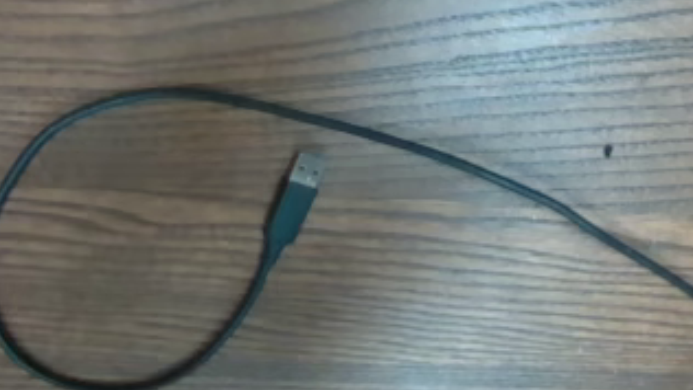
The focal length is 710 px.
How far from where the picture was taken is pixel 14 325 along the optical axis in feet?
1.038

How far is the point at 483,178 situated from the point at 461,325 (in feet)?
0.215

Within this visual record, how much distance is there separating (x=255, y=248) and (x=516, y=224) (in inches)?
4.37

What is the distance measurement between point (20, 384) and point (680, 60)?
31.2cm

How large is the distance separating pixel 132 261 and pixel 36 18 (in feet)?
0.338

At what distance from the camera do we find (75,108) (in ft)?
0.986

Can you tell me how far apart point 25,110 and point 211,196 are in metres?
0.080

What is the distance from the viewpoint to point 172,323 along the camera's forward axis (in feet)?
1.029

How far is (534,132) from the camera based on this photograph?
0.294 metres

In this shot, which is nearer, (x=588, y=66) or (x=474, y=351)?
(x=588, y=66)

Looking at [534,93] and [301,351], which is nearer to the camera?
[534,93]

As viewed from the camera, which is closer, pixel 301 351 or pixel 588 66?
pixel 588 66

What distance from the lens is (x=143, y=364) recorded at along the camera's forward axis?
31.7 centimetres

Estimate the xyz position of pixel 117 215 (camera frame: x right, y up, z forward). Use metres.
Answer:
(-0.092, -0.009, 0.307)

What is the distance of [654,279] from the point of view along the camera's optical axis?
302mm

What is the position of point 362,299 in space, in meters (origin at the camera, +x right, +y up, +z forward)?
(0.008, -0.045, 0.308)

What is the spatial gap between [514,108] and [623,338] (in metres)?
0.115

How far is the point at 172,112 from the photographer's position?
0.299 metres

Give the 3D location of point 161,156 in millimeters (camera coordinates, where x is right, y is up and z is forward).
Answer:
(-74, 16, 302)

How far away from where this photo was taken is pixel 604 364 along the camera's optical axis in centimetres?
30.9

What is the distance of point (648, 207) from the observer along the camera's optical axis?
29.7cm
